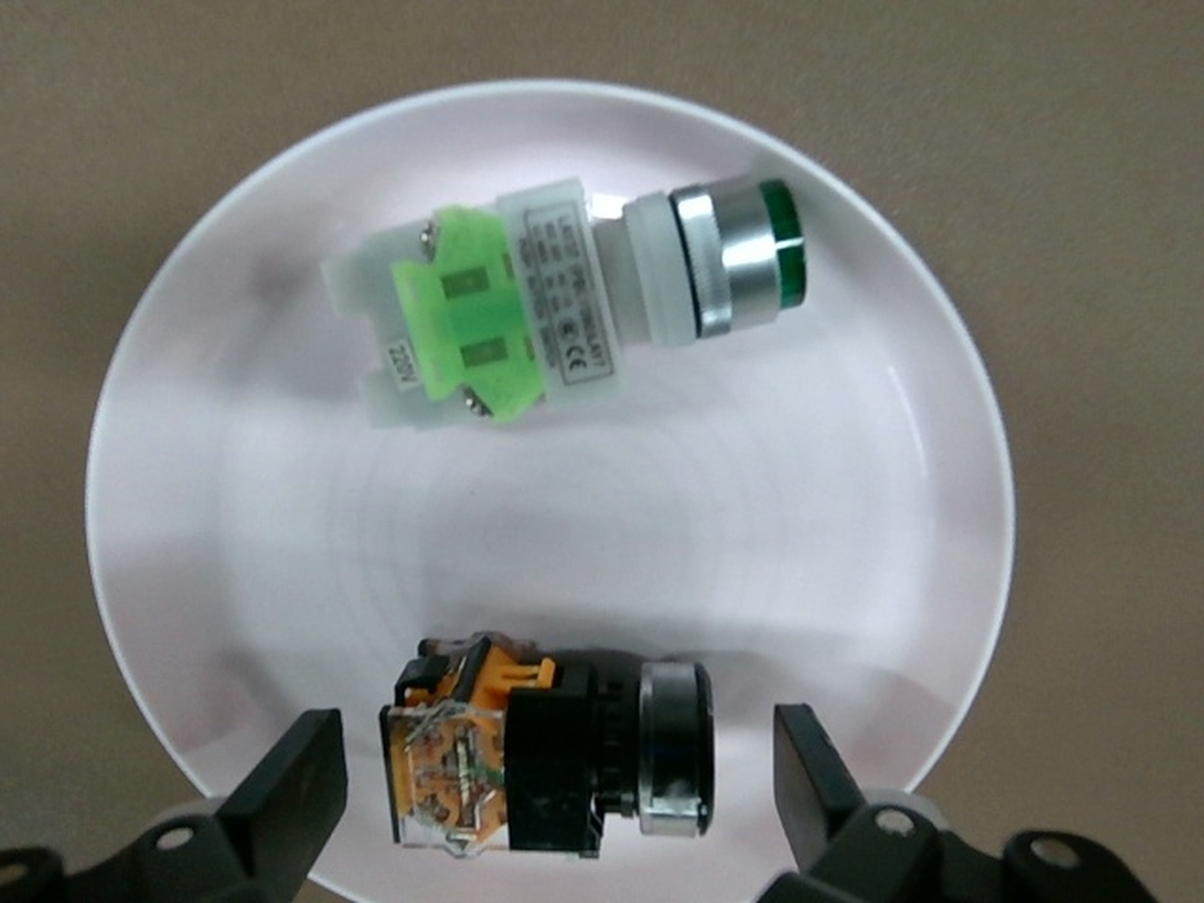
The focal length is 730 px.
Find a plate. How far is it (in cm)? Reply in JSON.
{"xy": [783, 512], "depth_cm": 15.9}
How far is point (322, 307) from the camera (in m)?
0.15
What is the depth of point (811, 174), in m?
0.12
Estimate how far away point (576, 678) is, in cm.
15.6
